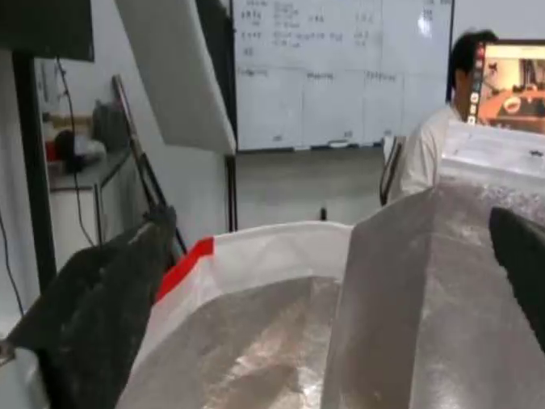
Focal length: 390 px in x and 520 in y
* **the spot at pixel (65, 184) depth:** 1708 millimeters
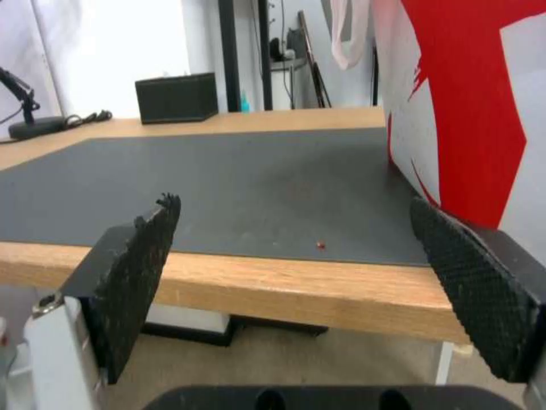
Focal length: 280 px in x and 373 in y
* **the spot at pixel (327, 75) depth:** 2959 millimeters
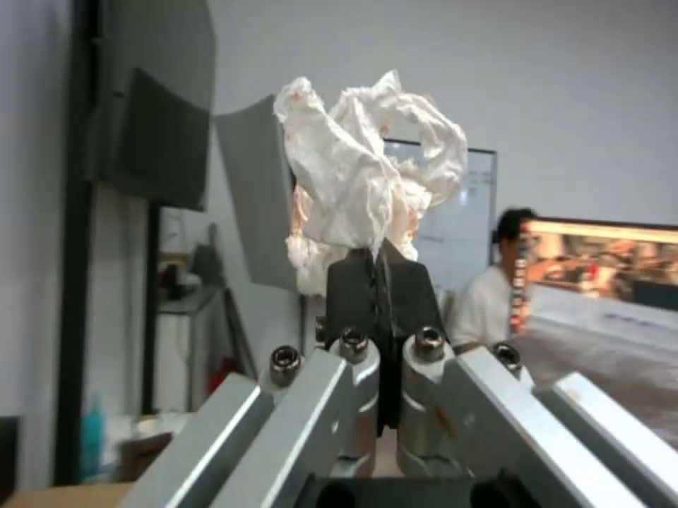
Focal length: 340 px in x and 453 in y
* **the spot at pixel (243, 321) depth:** 2894 millimeters
